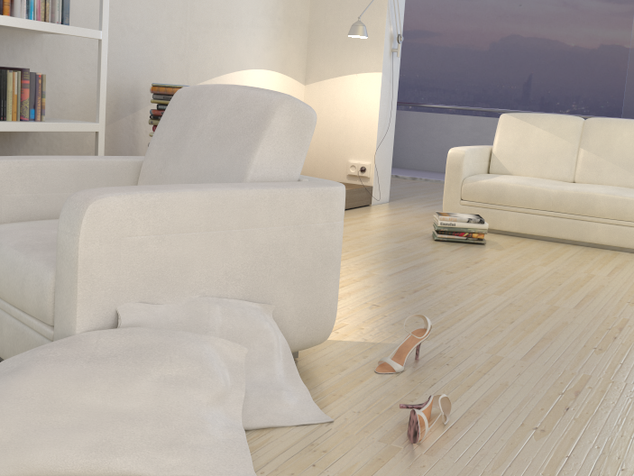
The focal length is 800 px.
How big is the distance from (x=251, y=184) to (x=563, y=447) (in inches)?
43.0

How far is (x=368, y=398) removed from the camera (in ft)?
7.51

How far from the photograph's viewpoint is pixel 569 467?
193 cm

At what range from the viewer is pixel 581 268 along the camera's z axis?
4473mm

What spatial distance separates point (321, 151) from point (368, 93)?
2.14 ft

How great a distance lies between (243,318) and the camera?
7.17 ft

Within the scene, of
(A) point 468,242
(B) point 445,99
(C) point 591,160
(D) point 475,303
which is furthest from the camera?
(B) point 445,99

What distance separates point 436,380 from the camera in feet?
8.11

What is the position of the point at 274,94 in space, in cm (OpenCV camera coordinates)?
(-13, -44, 244)

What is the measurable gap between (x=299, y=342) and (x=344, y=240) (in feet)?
8.02

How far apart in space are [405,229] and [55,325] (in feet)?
12.0

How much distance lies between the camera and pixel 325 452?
1931mm

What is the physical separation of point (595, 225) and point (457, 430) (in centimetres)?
345

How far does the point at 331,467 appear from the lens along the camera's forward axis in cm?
185

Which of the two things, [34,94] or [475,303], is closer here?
[475,303]

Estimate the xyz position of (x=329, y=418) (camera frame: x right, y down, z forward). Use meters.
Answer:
(0.03, 0.47, 2.12)

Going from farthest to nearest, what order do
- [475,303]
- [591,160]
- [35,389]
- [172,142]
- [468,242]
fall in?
[591,160], [468,242], [475,303], [172,142], [35,389]

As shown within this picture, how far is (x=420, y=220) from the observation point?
19.5ft

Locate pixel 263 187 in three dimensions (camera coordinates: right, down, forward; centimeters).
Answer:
(-15, -14, 224)

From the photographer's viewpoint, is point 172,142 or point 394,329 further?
point 394,329

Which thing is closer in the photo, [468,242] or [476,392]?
[476,392]

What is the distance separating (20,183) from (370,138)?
4.22 metres

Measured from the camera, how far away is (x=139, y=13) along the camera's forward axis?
4.90 m
